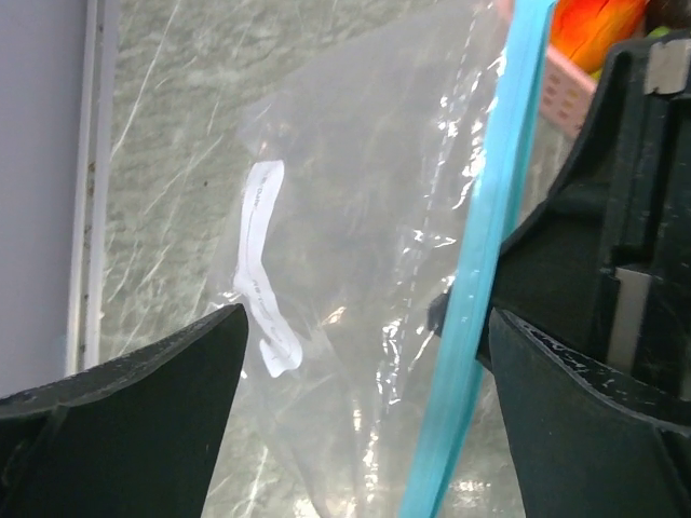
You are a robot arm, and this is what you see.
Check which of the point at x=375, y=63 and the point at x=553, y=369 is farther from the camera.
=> The point at x=375, y=63.
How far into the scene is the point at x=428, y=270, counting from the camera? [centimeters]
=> 33.9 cm.
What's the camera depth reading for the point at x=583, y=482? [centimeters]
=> 7.3 cm.
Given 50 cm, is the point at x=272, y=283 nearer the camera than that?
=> Yes.
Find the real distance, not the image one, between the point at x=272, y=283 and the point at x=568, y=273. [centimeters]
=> 26.7 cm.
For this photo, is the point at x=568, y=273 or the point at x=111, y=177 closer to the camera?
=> The point at x=568, y=273.
